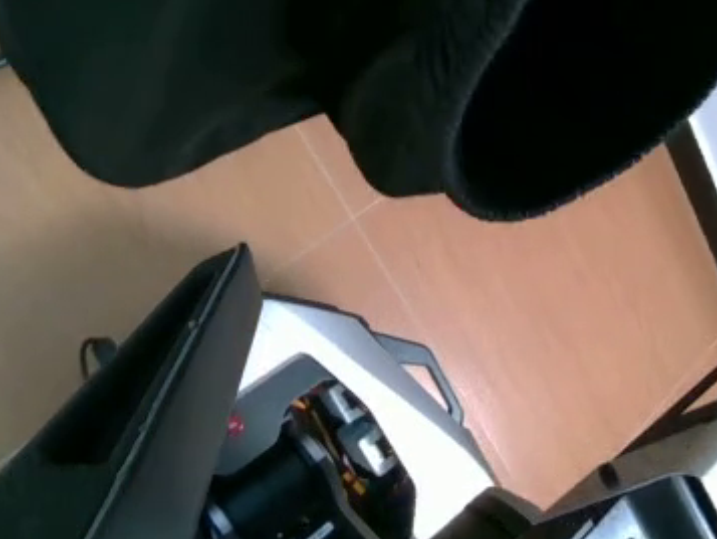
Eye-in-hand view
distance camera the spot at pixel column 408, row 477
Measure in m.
1.009 metres

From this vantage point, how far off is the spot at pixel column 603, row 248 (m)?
1.461 metres

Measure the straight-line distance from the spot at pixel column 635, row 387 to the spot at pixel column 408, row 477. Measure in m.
0.748 metres

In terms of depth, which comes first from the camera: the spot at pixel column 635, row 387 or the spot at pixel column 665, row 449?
The spot at pixel column 665, row 449

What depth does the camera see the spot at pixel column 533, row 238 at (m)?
1.390 metres

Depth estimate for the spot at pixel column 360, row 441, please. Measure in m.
1.027 metres

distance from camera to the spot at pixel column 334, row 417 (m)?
1.065 metres

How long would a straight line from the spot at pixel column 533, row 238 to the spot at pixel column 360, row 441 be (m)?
0.619 metres

